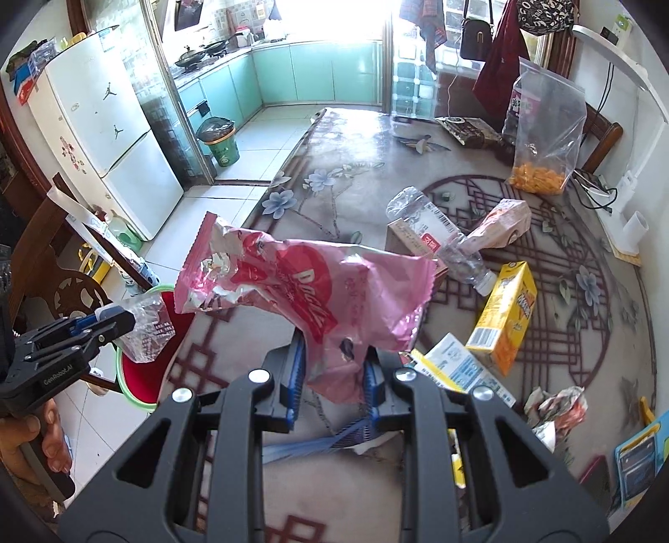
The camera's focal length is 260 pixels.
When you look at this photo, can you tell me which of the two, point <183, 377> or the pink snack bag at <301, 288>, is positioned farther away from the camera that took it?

point <183, 377>

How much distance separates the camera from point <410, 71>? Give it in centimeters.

approximately 83.7 centimeters

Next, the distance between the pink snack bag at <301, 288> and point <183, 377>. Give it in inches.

approximately 11.1 inches

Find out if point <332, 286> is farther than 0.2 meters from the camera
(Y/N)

N

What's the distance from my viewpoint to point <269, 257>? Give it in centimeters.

approximately 10.3 centimeters

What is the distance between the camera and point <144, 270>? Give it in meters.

approximately 0.618 meters

